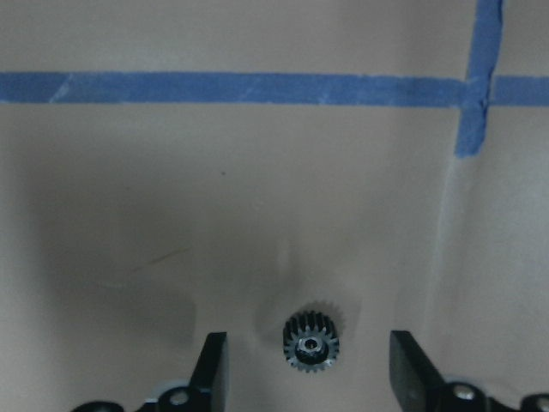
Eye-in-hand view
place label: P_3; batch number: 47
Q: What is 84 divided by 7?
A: It's 12.
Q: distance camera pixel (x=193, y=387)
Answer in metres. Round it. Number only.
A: 0.11
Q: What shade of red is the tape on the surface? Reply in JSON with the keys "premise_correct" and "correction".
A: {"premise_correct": false, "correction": "The tape is blue, not red."}
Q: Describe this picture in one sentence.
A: A small dark metal gear sits on a plain brownish surface marked with strips of blue tape, with two black gripper fingers at the bottom edge.
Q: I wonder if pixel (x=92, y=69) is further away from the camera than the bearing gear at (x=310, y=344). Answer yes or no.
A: No.
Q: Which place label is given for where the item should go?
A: The place label given is P_3.
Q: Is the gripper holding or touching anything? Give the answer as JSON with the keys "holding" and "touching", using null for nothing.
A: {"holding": null, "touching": null}
